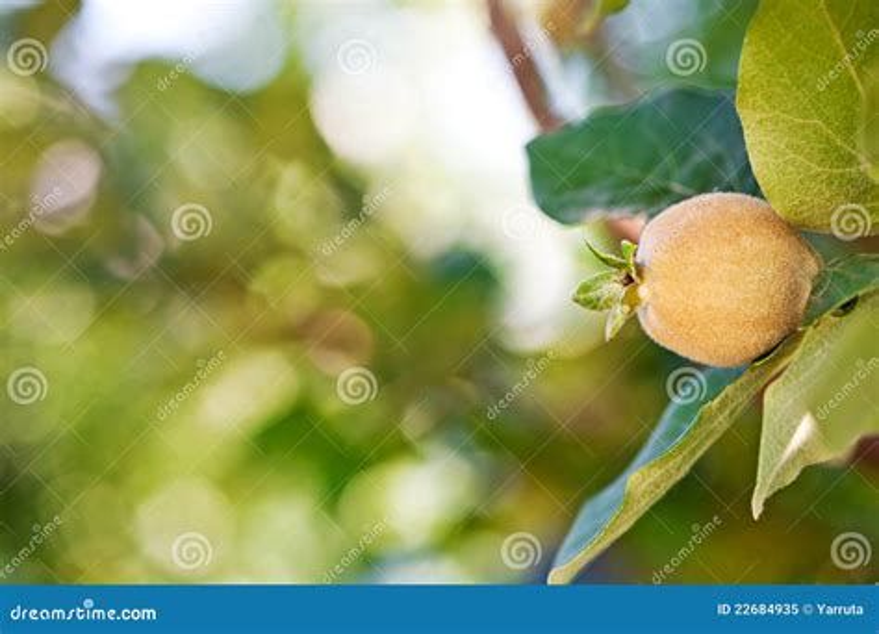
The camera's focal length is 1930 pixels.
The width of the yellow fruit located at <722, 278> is 41 mm.
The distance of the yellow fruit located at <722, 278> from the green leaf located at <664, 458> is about 46 mm.
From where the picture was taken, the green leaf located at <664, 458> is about 466 mm away.
